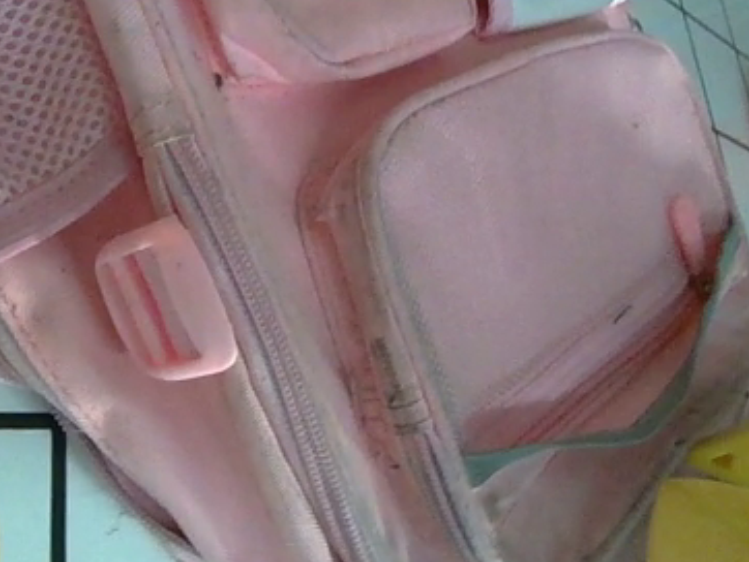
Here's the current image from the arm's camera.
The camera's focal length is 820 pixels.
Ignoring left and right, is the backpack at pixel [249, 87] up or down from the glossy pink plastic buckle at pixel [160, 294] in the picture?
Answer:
up
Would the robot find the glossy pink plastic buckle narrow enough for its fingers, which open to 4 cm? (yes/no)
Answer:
yes
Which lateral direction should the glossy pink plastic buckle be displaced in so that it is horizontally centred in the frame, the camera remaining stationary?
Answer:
right
